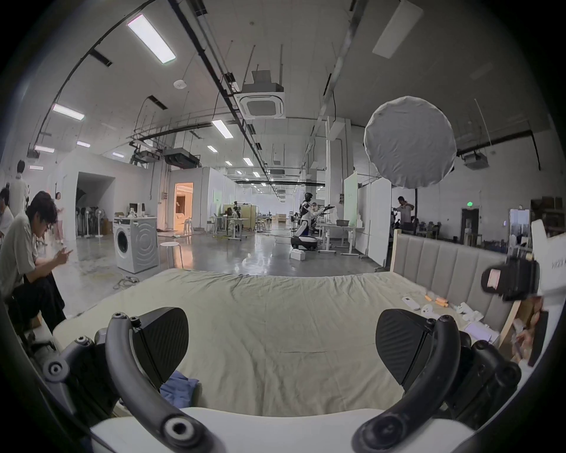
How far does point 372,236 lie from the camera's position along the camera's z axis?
3.353 metres

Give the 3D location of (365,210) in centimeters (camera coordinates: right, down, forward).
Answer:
(204.0, -42.6, 385.0)

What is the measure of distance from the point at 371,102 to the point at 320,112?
6.700 ft

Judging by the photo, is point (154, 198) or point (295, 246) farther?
point (154, 198)

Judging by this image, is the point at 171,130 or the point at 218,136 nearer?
the point at 171,130

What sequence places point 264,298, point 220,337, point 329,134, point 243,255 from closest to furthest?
point 220,337 < point 264,298 < point 243,255 < point 329,134

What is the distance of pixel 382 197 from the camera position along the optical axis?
2.893 meters

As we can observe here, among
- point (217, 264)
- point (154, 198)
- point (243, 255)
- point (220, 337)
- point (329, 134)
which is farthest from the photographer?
point (154, 198)

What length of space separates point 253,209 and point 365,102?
20.817 feet

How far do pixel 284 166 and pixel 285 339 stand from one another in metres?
8.441

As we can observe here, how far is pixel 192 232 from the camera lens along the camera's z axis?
6.428m

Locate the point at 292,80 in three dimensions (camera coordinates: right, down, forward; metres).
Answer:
(0.281, -4.613, 3.959)

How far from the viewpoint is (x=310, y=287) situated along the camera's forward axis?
1044 millimetres

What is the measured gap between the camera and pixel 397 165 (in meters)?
1.200

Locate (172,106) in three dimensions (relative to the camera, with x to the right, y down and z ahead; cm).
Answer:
(-432.1, -471.2, 449.8)

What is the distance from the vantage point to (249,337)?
0.542 meters

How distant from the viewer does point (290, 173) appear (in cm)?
806.5

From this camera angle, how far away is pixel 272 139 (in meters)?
7.594

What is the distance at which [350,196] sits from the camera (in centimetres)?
436.1

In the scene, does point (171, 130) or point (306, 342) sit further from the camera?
point (171, 130)

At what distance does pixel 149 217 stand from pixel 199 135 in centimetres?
634.7

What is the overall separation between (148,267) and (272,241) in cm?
402.9

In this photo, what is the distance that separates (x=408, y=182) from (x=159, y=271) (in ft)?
11.219
